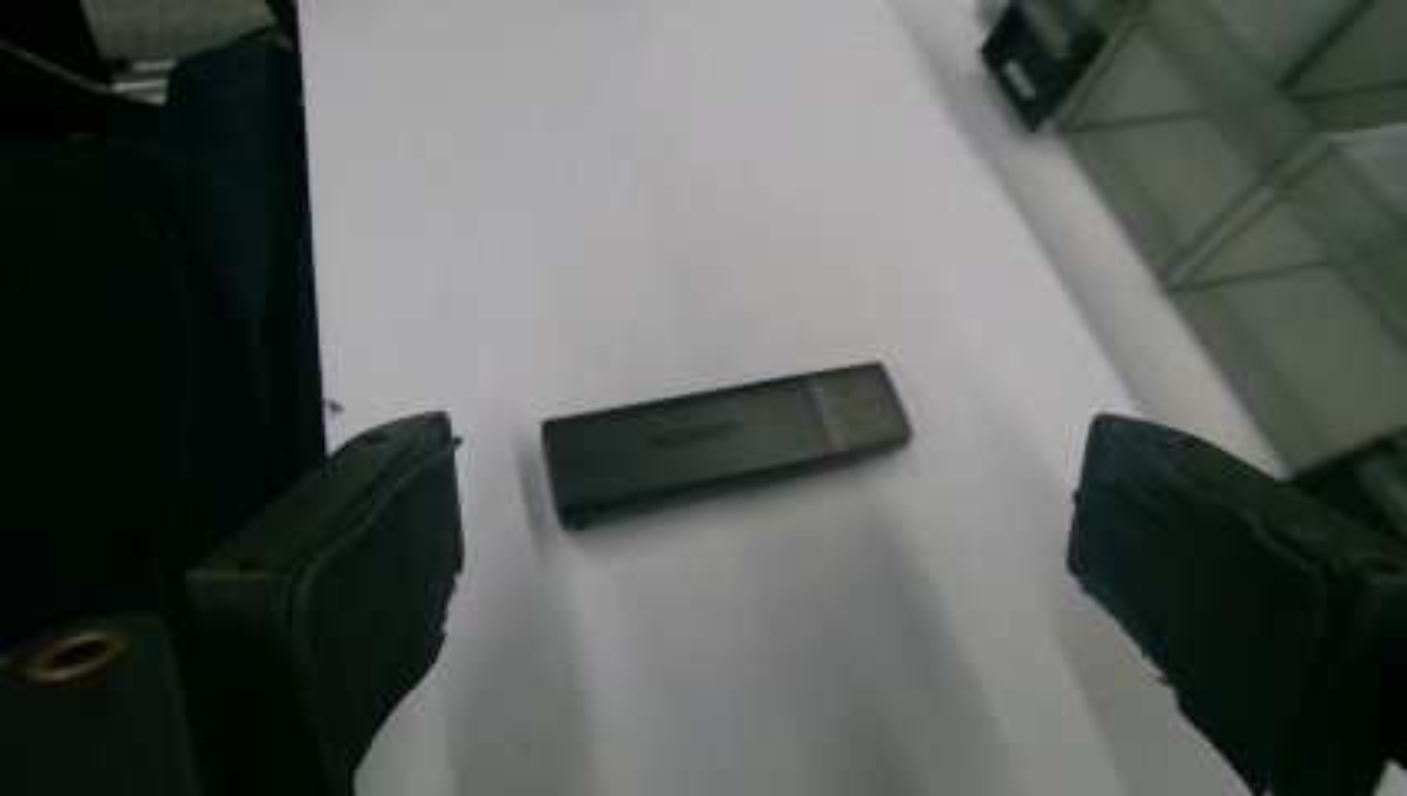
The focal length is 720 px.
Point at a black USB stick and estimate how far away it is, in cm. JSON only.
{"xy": [662, 452], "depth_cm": 11.6}
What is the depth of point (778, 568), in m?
0.118
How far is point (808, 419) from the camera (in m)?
0.122
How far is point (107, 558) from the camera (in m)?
0.139
